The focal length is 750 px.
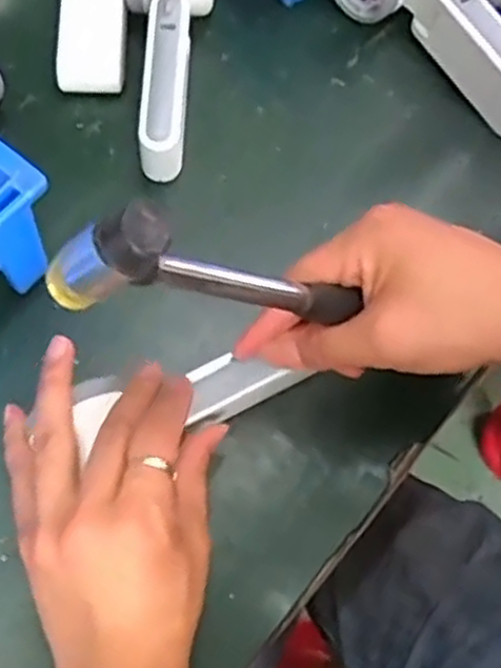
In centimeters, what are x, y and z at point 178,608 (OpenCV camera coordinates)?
(-3.1, 11.8, 31.1)

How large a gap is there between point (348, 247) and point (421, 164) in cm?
17.1

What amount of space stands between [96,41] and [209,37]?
2.95 inches

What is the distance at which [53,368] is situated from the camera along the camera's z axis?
13.61 inches

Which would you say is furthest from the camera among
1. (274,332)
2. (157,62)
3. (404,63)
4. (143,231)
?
(404,63)

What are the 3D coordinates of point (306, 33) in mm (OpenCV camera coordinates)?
(36, -198, 522)

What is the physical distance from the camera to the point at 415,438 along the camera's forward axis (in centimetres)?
41.4

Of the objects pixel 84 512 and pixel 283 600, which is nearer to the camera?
pixel 84 512

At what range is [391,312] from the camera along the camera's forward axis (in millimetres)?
331

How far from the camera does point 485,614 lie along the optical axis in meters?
0.54

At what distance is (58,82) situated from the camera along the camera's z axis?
1.585 feet

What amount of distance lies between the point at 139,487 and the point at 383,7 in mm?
352

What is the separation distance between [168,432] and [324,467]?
122mm

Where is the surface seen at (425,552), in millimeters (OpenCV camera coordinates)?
(134, 168, 571)

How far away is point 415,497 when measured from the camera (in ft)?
2.10

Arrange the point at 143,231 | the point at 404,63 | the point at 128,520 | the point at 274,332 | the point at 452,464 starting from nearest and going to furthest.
the point at 143,231, the point at 128,520, the point at 274,332, the point at 404,63, the point at 452,464

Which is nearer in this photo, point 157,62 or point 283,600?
point 283,600

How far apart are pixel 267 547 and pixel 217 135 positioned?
0.839 feet

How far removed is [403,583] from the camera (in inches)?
21.87

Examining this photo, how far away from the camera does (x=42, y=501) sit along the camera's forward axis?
0.32m

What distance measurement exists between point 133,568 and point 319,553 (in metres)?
0.13

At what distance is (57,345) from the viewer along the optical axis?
13.93 inches
